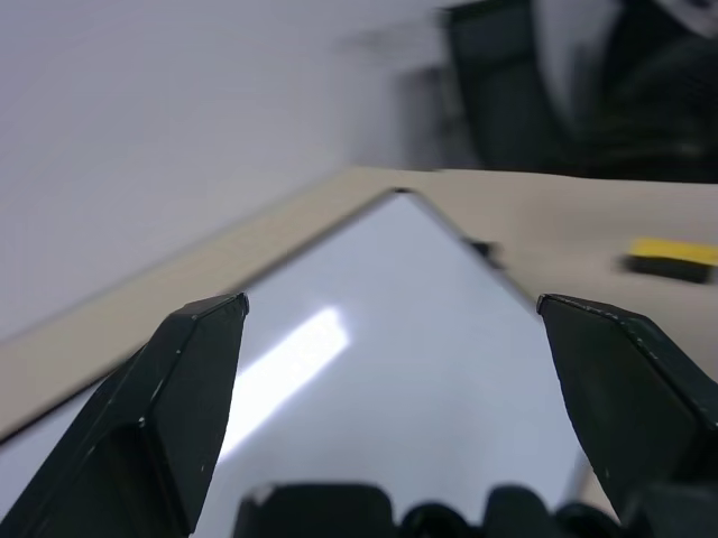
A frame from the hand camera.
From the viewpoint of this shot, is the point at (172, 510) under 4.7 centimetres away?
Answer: Nope.
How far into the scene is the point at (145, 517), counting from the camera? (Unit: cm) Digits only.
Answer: 6.2
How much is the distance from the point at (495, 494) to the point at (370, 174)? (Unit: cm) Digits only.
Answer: 75.1
